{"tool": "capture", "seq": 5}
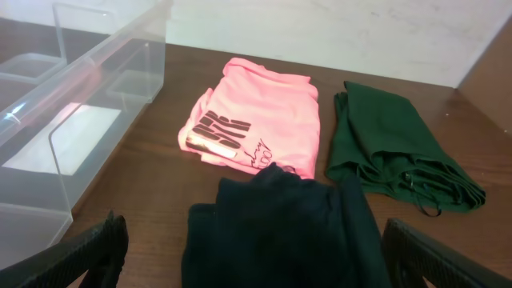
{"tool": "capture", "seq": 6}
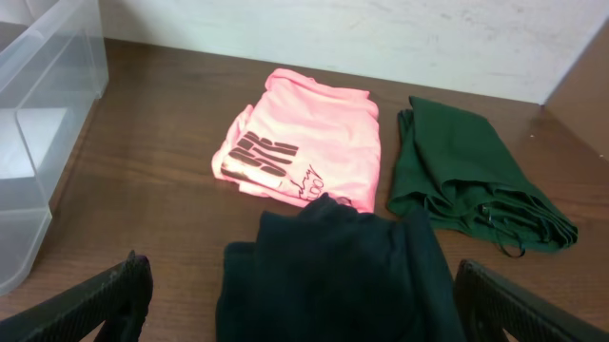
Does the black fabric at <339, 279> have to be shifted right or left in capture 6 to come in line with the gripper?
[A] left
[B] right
A
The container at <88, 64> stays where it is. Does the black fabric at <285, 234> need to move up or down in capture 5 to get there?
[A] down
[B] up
B
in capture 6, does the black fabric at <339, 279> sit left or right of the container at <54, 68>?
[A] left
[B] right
B
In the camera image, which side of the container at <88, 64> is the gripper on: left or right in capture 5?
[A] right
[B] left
A
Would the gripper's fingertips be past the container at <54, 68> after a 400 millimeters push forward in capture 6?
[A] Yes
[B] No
A
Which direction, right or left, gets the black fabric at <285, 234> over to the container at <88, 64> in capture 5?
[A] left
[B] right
A
